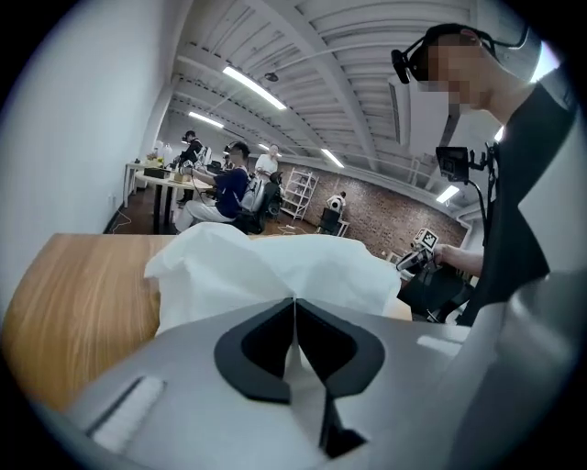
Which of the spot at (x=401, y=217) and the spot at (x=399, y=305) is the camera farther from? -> spot at (x=401, y=217)
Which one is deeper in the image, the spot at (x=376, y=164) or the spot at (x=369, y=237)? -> spot at (x=369, y=237)
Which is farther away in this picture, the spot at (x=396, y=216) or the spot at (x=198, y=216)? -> spot at (x=396, y=216)
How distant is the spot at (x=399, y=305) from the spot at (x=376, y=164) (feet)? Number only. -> 14.8
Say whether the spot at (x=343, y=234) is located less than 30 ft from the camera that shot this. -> yes
